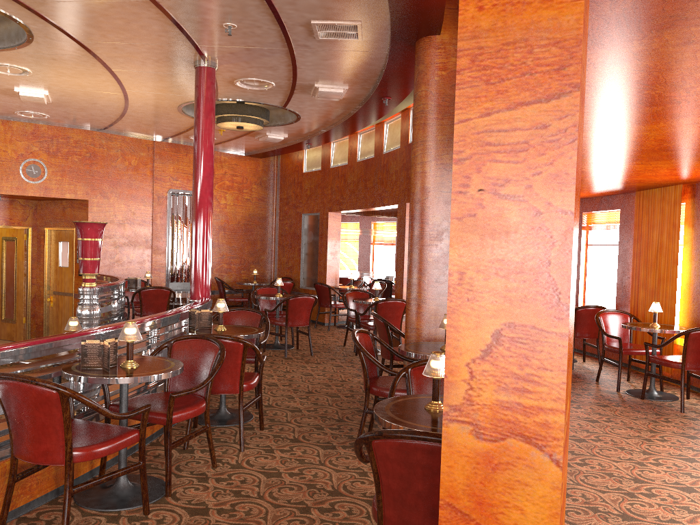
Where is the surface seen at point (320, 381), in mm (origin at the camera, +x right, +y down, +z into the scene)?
(-308, 1167, 6422)

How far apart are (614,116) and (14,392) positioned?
11.5 ft

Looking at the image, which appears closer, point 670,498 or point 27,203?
point 670,498

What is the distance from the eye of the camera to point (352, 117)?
8.05 metres

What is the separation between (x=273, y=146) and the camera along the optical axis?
1096 centimetres

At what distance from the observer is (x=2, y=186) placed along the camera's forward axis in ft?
29.7

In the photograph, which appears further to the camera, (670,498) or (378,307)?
(378,307)

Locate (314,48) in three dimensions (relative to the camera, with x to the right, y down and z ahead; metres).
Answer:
(-0.32, -2.01, 5.48)

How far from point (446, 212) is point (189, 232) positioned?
7.26 meters

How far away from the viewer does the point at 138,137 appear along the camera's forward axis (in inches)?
403

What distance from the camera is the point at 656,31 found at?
87.6 inches

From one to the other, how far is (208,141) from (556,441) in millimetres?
5290

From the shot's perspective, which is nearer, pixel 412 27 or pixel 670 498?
pixel 670 498

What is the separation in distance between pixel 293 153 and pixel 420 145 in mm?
7317

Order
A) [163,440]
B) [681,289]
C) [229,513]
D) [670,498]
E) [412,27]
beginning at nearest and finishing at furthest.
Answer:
1. [229,513]
2. [670,498]
3. [163,440]
4. [412,27]
5. [681,289]

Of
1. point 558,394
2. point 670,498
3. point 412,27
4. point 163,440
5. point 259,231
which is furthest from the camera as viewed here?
point 259,231

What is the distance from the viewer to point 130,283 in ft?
29.3

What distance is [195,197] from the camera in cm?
600

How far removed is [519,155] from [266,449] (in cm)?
339

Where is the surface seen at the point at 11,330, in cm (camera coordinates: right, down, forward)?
(-588, 104, 1055)

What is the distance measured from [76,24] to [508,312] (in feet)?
16.5

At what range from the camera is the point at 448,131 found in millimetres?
4904

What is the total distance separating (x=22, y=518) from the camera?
3.06 metres
